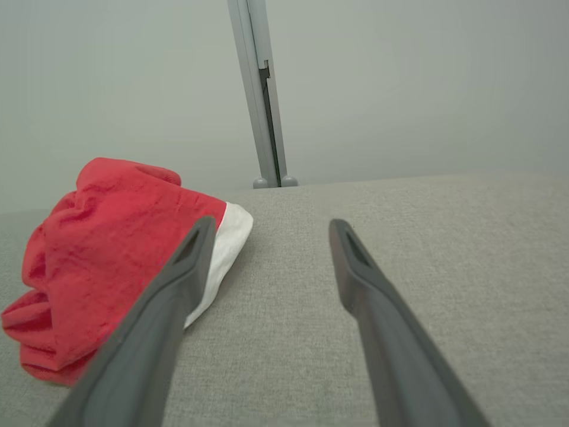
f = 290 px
Of the point at (359, 34) and the point at (3, 156), the lower depth value goes to the point at (359, 34).
Of the point at (16, 163) and the point at (322, 378), the more remote from the camera is the point at (16, 163).
Measured from the camera, the farther of the point at (236, 54) and the point at (479, 346) is the point at (236, 54).
The straight-line distance between the point at (236, 54) and the point at (16, 163) is 27.3 inches.
From the point at (322, 378) to the point at (247, 41) it is 23.3 inches.
